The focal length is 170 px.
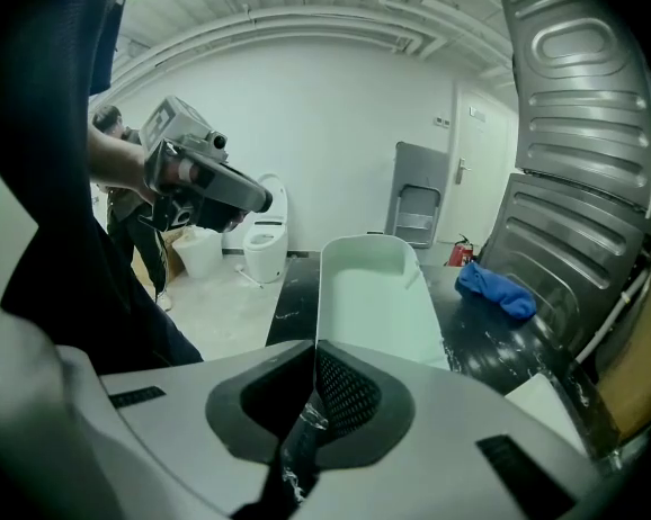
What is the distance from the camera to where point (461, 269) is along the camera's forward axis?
31.6 centimetres

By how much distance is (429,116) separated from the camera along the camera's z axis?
1.382 metres

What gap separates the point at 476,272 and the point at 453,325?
6.36 inches

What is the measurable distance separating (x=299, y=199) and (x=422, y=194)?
4.395 ft

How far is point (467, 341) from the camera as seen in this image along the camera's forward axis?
177 millimetres

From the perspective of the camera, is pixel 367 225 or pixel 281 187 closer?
pixel 281 187

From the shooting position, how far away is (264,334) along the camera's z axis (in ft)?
3.751

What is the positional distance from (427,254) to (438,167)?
978mm

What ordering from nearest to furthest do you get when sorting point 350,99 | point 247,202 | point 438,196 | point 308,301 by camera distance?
1. point 247,202
2. point 308,301
3. point 350,99
4. point 438,196

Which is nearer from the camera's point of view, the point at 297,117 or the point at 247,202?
the point at 247,202

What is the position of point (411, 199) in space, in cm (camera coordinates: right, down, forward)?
(91.6, -63.5, 164.7)

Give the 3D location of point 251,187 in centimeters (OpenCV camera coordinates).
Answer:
(-7.6, -7.5, 15.9)

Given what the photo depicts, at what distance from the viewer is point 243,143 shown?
4.790 ft

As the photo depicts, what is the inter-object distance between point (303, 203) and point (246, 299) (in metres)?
1.153

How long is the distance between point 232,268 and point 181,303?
0.672m

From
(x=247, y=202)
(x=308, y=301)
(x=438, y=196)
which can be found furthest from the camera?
(x=438, y=196)

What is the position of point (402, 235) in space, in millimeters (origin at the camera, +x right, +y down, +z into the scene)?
(875, -272, 1834)

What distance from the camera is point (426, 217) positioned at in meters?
1.744

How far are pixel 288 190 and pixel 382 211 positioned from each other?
107.8 cm

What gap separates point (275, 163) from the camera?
1586 mm

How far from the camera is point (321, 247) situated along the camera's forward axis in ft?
6.791

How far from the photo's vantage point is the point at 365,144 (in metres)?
1.540

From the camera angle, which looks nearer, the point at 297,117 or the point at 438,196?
the point at 297,117
